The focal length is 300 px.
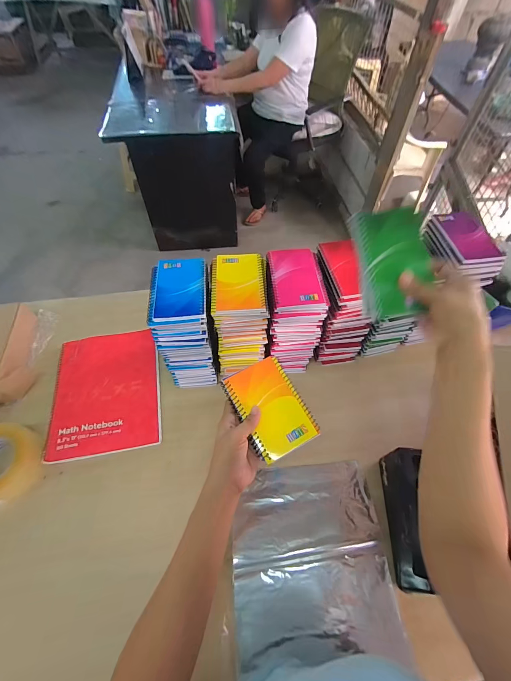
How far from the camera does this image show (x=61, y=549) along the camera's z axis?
1.837 ft

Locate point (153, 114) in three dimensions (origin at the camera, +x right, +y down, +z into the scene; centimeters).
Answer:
(-70.3, -156.0, 205.6)

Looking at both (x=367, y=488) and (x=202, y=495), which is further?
(x=367, y=488)

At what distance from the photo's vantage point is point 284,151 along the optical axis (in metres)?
2.359

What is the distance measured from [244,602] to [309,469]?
0.237 m

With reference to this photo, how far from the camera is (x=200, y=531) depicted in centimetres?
34.3

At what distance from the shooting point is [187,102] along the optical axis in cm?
210.1

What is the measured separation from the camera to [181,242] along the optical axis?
2.275 meters

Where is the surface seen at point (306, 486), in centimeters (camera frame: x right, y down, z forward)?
(9.9, 28.2, 57.7)

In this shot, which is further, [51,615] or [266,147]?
[266,147]

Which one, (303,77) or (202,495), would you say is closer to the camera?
(202,495)

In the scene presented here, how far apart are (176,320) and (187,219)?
1914 mm

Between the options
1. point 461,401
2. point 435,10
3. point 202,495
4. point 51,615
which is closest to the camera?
point 461,401

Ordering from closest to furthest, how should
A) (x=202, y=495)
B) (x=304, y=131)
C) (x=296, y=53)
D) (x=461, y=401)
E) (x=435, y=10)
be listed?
(x=461, y=401), (x=202, y=495), (x=435, y=10), (x=296, y=53), (x=304, y=131)

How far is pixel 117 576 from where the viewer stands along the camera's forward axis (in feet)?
1.878

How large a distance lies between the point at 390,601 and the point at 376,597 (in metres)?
0.021

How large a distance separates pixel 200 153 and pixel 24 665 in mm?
2205

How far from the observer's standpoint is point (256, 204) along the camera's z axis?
2.684 meters

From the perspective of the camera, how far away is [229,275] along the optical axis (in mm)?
527

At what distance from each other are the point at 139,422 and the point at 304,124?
7.958 feet

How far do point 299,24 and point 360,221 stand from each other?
2.325 metres

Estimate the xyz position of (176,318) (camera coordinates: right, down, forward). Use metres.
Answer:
(-0.126, -0.035, 0.476)

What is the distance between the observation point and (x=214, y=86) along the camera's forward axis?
205.5 cm
